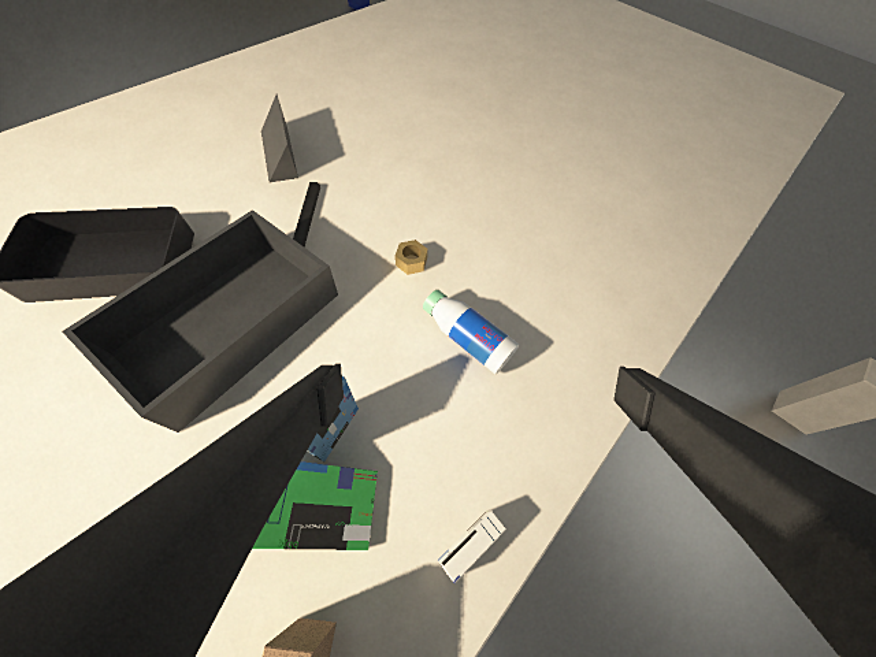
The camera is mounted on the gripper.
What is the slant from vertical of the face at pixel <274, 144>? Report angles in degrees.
37
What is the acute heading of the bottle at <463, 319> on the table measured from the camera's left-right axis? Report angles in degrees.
42
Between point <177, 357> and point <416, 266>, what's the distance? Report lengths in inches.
11.4
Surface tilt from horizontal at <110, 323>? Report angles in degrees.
90
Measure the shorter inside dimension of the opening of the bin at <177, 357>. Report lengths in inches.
4.7
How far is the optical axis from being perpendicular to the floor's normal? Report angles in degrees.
61
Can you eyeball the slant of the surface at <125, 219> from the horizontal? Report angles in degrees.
90
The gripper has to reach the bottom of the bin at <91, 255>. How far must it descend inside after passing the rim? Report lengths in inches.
1.4
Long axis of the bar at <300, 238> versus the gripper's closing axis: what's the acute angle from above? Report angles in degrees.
90
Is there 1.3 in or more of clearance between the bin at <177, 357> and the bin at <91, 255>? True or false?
False.
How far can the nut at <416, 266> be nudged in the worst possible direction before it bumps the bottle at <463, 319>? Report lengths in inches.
2.0
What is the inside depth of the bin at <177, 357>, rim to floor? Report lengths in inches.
2.0
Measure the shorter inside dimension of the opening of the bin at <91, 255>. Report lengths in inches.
4.0
